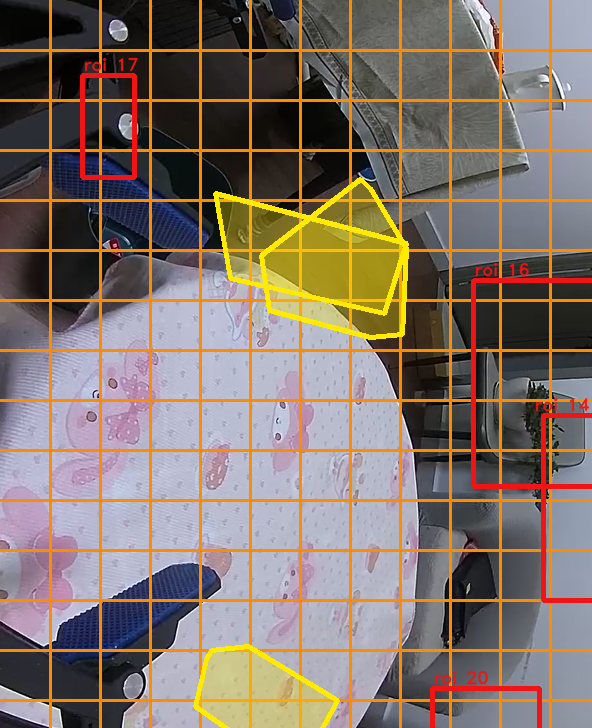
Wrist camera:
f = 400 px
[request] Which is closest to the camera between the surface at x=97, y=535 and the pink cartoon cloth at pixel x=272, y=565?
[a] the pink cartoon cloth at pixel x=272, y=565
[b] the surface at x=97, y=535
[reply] [b]
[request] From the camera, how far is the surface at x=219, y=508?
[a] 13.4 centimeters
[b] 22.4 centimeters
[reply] [b]
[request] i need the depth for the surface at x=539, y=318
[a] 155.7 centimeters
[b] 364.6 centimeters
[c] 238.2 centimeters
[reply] [c]
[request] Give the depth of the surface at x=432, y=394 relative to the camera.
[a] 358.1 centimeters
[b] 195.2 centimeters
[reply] [b]
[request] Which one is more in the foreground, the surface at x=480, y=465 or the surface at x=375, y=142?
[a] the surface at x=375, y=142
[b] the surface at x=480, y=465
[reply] [a]
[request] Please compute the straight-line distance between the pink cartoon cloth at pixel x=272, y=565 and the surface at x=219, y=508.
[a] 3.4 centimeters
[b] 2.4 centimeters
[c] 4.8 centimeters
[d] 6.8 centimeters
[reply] [d]
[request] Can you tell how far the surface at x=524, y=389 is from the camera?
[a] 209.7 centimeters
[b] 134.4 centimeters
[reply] [b]
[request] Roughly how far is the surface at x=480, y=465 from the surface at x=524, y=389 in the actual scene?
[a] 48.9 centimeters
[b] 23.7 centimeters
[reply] [a]
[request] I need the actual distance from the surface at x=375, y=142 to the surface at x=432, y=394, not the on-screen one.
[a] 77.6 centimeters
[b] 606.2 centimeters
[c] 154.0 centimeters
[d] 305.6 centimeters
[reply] [c]
